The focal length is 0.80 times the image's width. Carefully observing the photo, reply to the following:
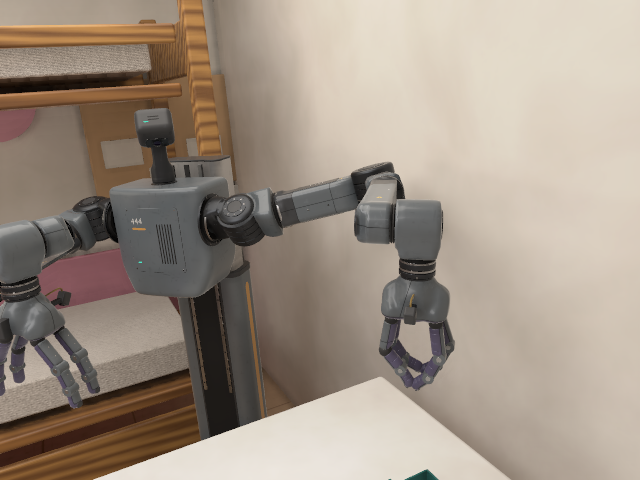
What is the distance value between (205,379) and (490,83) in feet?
4.075

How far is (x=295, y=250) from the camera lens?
2215 mm

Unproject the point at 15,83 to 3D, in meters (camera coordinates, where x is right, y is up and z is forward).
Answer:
(-1.093, 0.562, 1.849)

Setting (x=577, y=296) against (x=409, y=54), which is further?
(x=409, y=54)

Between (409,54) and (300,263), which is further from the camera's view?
(300,263)

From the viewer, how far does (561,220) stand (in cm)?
97.8

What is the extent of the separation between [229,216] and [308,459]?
1.950ft

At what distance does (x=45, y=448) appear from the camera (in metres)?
2.453

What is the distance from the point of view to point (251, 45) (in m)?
2.214

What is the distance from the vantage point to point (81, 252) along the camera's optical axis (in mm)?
2541

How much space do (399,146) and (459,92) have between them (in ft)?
0.892

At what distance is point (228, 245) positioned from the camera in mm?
1441

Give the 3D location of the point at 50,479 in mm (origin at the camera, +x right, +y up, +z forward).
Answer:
(-957, -851, 1831)

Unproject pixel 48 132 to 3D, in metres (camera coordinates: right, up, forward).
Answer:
(-1.246, 0.493, 2.365)

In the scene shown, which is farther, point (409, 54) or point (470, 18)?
point (409, 54)

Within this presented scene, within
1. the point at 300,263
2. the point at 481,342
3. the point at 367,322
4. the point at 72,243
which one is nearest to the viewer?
the point at 72,243

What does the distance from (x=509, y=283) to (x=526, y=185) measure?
225mm

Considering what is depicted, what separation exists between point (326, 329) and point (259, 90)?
1060mm

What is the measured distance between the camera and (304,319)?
2.277 meters

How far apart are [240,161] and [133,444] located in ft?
4.615

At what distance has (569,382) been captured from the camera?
1035 mm

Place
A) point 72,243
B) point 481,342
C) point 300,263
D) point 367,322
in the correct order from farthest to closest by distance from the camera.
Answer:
point 300,263 > point 367,322 > point 481,342 > point 72,243

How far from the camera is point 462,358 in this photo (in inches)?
52.31
